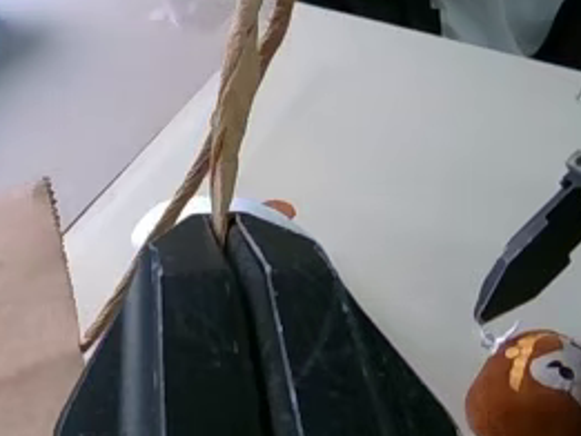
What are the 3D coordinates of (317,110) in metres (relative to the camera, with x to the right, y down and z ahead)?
(0.016, -0.071, 0.589)

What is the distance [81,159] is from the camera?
48.3 cm

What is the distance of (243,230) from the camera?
0.285 feet

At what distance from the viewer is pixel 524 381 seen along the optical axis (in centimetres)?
33.2

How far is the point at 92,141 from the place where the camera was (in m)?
0.503

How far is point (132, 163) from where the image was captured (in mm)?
491

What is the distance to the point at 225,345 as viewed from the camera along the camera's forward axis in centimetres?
6.9

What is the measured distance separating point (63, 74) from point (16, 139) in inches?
3.76

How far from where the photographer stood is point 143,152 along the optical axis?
19.79 inches

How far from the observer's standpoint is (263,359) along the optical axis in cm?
6.9

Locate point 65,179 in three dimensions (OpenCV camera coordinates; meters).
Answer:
(-0.121, -0.021, 0.464)

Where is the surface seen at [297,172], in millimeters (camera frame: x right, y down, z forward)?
(2, -27, 514)

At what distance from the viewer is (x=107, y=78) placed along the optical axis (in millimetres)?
575

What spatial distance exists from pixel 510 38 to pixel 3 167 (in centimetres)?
72.0
